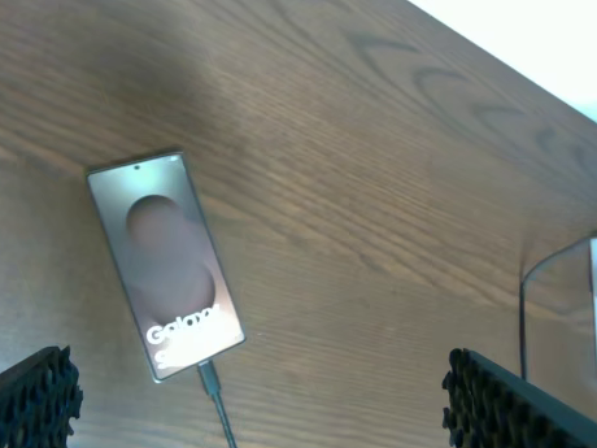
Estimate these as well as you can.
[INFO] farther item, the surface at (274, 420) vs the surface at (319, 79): the surface at (319, 79)
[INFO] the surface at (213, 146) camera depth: 14.3 inches
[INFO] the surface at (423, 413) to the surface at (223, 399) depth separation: 3.9 inches
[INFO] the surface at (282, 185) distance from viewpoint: 15.4 inches
